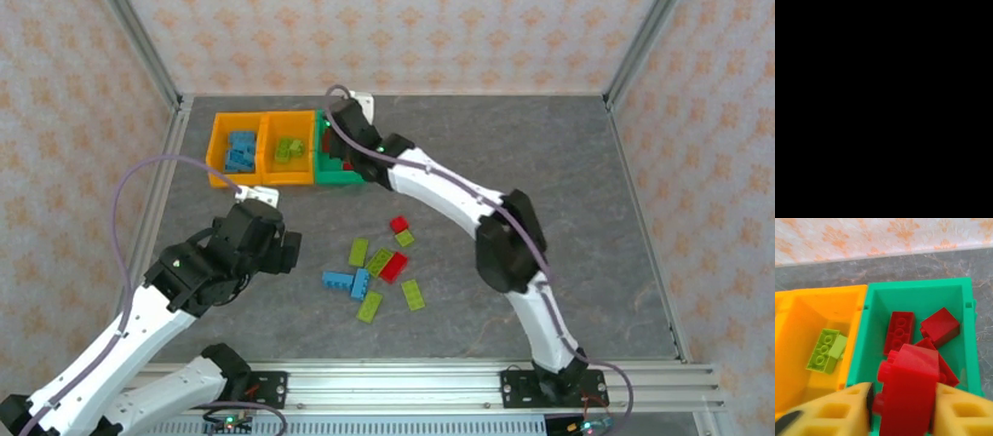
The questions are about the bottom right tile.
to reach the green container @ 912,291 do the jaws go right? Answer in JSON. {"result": true}
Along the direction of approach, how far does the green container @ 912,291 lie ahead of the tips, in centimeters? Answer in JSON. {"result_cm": 14.1}
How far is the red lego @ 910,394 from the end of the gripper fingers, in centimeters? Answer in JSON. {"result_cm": 2.2}
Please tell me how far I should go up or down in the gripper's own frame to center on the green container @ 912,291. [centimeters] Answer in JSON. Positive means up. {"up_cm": 1.1}
